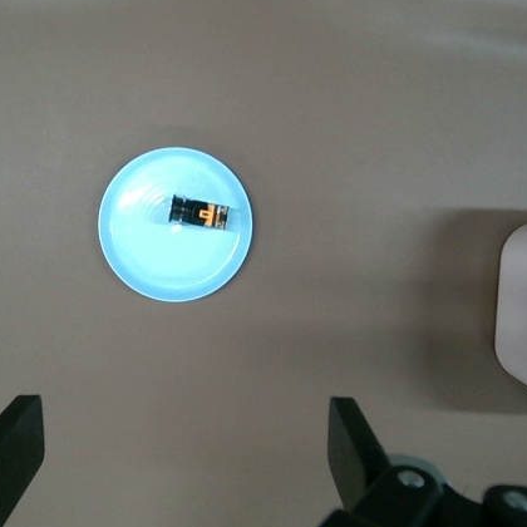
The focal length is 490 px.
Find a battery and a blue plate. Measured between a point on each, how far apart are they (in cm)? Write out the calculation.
Battery: at (185, 210), depth: about 56.7 cm
Blue plate: at (168, 260), depth: about 59.9 cm
Offset across the image: about 6.4 cm
Depth offset = 59.9 - 56.7 = 3.2 cm
Straight-line distance = sqrt(offset across the image^2 + depth offset^2) = sqrt(6.4^2 + 3.2^2) = 7.2 cm
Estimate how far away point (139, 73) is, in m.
0.597
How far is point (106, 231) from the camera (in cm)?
58.8
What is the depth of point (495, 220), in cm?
60.2
